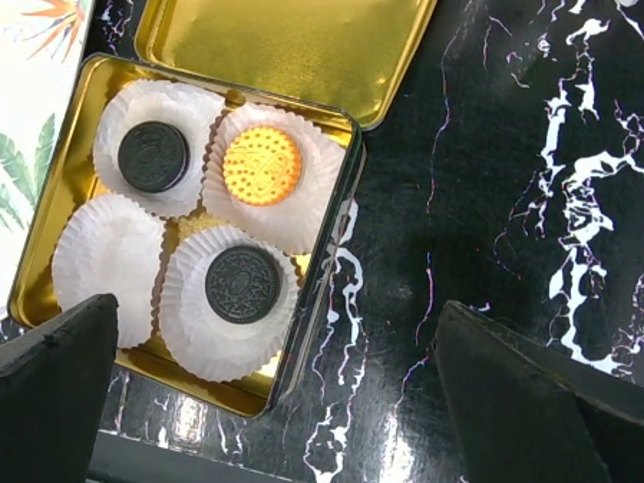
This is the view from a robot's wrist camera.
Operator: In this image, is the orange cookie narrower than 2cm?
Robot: no
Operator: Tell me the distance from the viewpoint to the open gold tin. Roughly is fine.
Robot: 35cm
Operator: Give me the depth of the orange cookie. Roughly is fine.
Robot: 33cm
